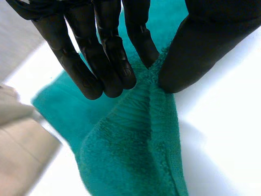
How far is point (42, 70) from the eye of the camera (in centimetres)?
43.5

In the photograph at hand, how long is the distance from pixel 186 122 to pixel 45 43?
1.986 ft

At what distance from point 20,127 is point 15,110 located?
0.028 meters

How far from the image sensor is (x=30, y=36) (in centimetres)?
56.6

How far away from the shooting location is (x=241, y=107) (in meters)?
0.146

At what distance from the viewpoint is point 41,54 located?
1.708 feet

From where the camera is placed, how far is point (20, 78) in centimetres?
48.1

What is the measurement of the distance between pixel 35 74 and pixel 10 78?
169 millimetres

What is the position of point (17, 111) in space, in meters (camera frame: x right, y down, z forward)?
(-0.176, 0.019, 0.246)

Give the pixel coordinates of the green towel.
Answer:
(134,143)

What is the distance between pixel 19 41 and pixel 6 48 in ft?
0.146

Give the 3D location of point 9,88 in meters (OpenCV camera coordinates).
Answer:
(-0.297, -0.026, 0.388)

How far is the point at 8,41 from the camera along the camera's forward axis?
526 millimetres

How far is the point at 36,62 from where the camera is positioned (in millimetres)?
497

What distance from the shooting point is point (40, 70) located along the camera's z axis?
0.441 m
